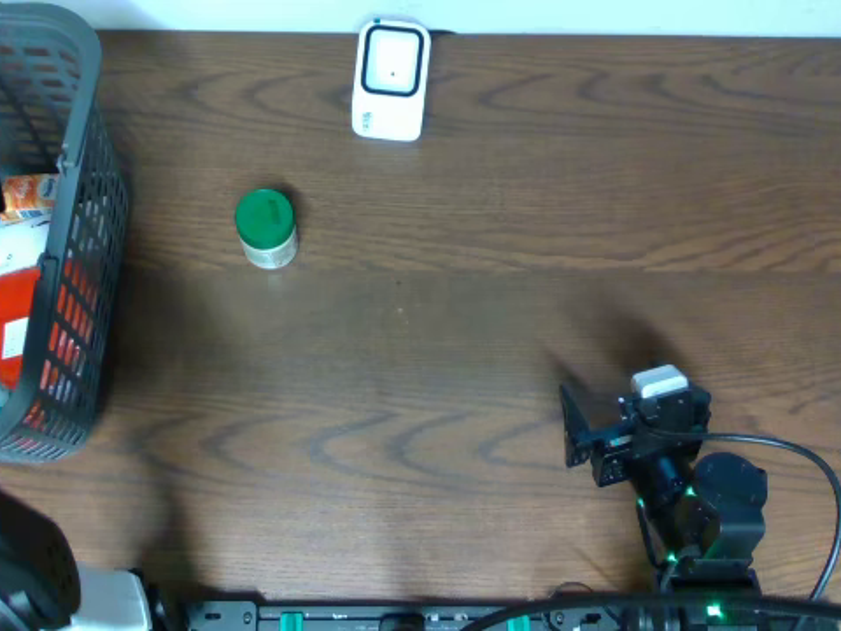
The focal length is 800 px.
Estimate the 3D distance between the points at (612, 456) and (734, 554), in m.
0.135
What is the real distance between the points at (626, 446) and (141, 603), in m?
0.451
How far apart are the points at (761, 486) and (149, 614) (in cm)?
51.4
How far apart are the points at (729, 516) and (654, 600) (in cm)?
11.0
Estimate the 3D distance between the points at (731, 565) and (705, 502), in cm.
7.2
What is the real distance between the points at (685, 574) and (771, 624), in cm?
7.0
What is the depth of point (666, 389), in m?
0.810
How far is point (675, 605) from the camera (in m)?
0.647
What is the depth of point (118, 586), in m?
0.656
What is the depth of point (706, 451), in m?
0.648
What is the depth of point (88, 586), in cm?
59.2
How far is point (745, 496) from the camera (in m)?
0.621
